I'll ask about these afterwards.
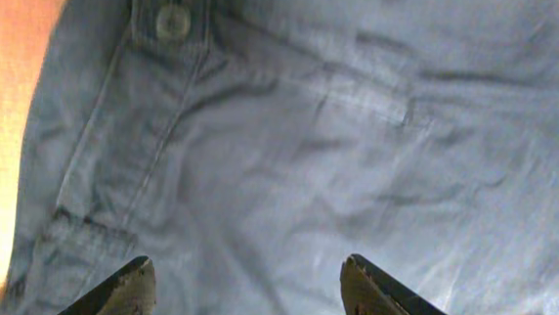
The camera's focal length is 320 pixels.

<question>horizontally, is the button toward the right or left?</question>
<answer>Left</answer>
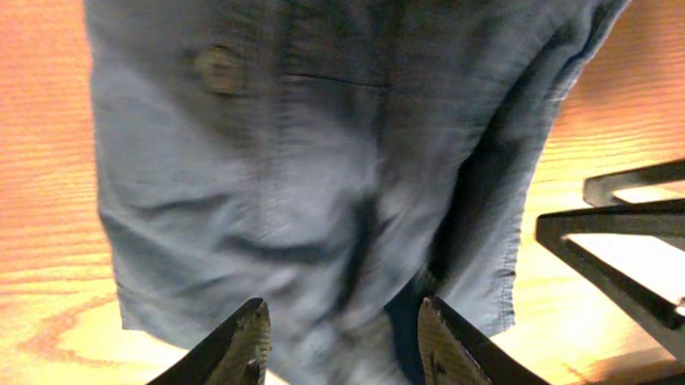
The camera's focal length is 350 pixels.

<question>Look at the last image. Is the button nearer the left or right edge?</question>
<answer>Left</answer>
